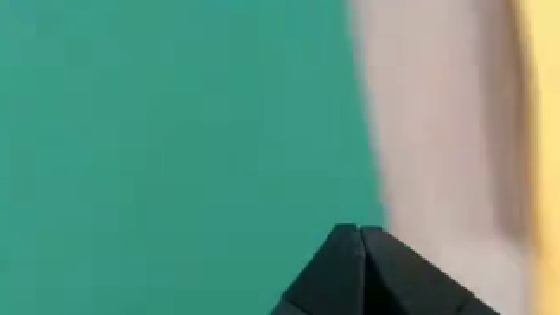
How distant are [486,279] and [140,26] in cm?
16.7

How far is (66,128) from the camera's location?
21.4cm

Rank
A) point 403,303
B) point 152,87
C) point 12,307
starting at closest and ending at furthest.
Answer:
point 403,303
point 12,307
point 152,87

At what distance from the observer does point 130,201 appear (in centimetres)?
20.4

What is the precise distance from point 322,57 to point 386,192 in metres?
0.062

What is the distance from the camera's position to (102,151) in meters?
0.211

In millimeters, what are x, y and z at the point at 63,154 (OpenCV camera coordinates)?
(-79, -1, 210)

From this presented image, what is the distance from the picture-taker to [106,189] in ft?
0.675

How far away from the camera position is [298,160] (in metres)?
0.213

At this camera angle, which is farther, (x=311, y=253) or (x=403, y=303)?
(x=311, y=253)

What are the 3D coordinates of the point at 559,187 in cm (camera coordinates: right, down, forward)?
(10.9, 1.2, 21.4)

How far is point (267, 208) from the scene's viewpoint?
0.674 feet

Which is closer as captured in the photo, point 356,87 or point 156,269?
point 156,269

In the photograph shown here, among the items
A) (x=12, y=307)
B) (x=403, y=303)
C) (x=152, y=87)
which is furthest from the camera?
(x=152, y=87)

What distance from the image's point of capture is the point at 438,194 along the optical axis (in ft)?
0.696

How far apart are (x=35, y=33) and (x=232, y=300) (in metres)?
0.132

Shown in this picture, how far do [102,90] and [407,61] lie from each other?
0.404 ft

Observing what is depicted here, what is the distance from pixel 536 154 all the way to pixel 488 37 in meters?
0.057

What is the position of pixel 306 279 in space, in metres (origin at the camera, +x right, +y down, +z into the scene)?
(0.004, 0.017, 0.081)

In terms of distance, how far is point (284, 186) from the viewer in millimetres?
209

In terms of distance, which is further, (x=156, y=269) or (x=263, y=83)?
(x=263, y=83)

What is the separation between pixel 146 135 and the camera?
215mm
